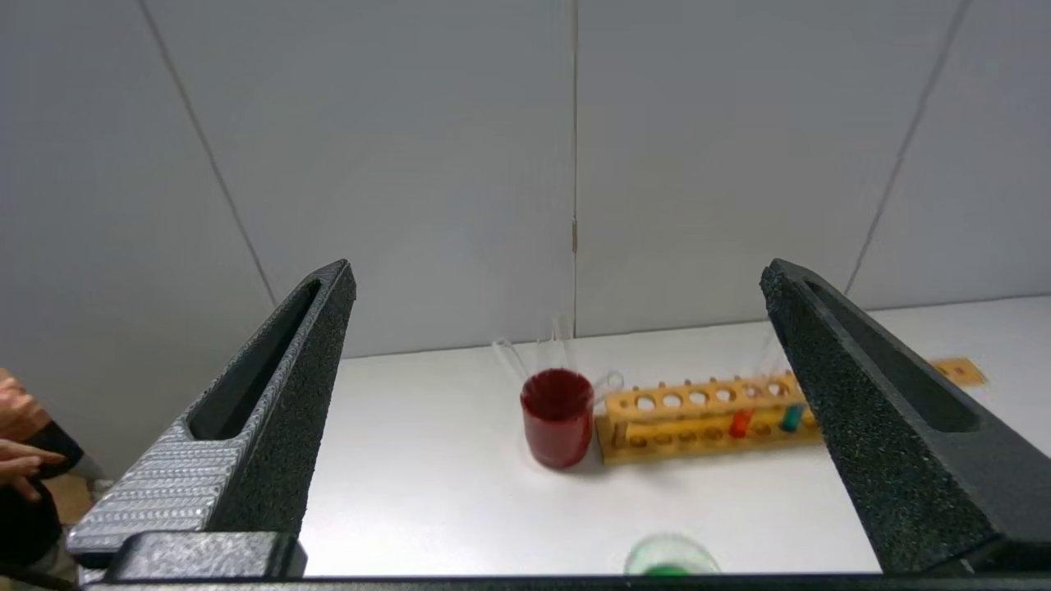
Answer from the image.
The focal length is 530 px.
End to end, the dark red cup spans about 0.112 m.
Edge to edge, the dark red cup spans 0.074 m.
